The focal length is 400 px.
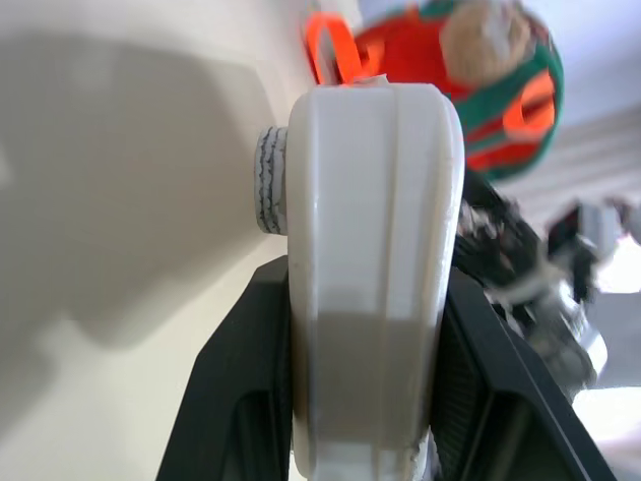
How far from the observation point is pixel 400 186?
0.062m

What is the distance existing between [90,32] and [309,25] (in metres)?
0.259

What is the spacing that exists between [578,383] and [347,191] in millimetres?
380

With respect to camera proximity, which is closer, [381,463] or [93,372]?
[381,463]

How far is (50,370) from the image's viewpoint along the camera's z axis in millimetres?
99

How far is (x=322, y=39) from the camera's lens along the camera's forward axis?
0.365 metres

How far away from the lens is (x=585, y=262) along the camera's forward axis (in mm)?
278

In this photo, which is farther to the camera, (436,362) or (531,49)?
(531,49)

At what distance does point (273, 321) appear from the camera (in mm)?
63

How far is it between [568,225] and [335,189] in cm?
28.6

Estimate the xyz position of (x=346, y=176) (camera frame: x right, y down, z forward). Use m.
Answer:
(0.004, -0.010, 0.062)

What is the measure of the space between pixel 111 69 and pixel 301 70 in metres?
0.203

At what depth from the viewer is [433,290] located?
0.063 meters

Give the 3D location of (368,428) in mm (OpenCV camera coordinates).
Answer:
(9, 34, 72)

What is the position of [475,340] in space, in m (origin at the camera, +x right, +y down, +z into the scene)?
(0.023, 0.015, 0.059)

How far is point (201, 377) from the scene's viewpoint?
5.8cm

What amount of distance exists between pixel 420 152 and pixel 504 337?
0.103 ft

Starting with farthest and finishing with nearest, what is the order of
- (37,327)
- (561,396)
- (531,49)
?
1. (531,49)
2. (37,327)
3. (561,396)

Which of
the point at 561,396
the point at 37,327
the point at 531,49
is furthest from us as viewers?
the point at 531,49

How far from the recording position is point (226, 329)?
0.063 metres

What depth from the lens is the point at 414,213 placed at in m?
0.062

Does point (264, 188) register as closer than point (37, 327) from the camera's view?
Yes
